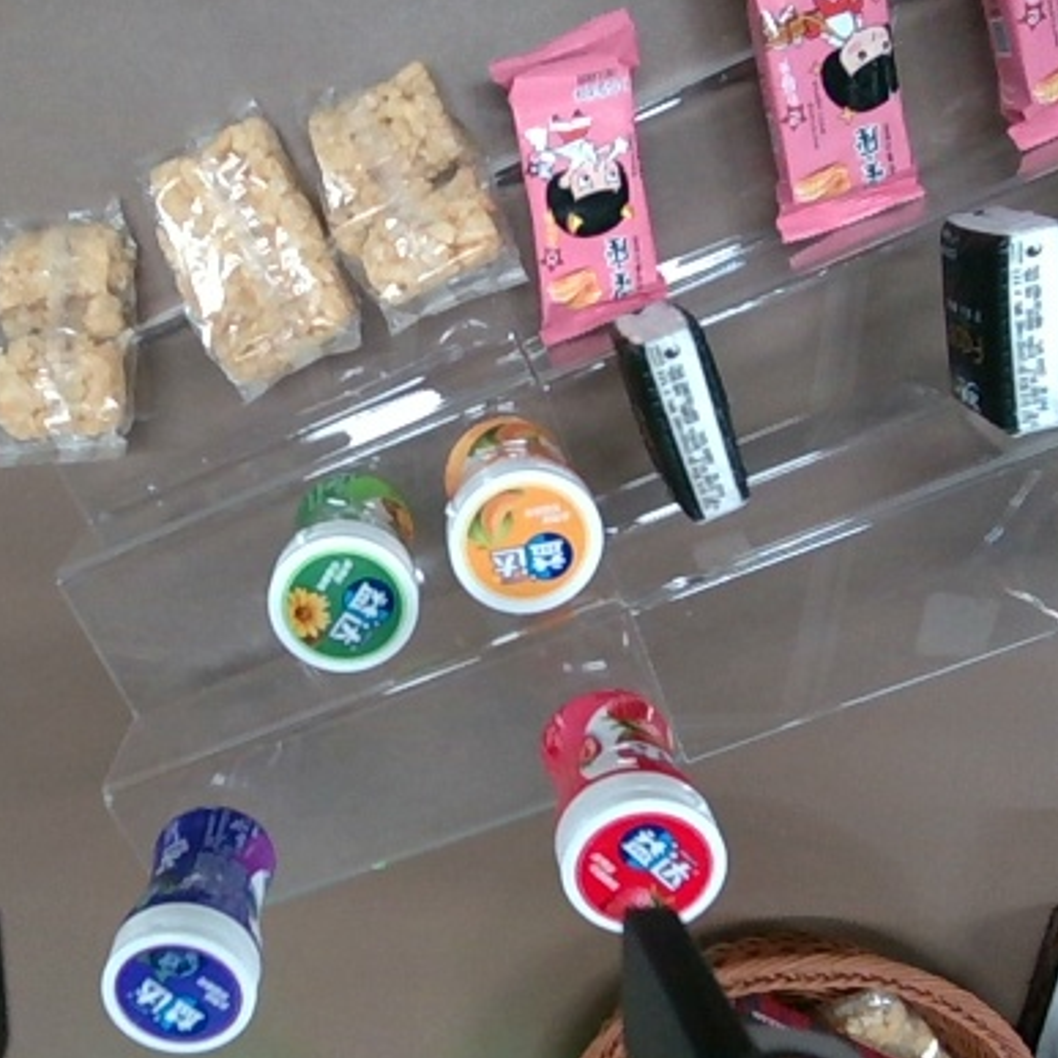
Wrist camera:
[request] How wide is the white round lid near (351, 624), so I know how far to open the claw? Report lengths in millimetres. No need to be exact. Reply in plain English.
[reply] Edge to edge, the white round lid near (351, 624) spans 54 mm.
